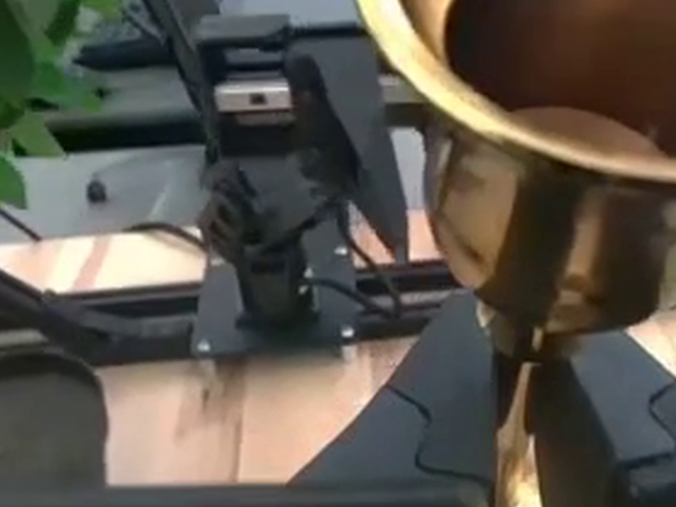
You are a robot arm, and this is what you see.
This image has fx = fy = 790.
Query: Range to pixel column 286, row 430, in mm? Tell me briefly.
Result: The estimated depth of pixel column 286, row 430 from the camera is 562 millimeters.
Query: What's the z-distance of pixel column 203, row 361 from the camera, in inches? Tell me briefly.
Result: In camera coordinates, pixel column 203, row 361 has a depth of 24.6 inches.
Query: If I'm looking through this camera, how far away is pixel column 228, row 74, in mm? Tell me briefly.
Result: The camera is separated from pixel column 228, row 74 by 285 millimeters.
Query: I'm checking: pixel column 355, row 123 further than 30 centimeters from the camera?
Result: no
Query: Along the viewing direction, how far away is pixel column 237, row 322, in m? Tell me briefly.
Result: The z-distance from the camera to pixel column 237, row 322 is 0.623 meters.
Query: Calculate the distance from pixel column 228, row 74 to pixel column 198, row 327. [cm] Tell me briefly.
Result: The straight-line distance between pixel column 228, row 74 and pixel column 198, row 327 is 36.3 centimeters.
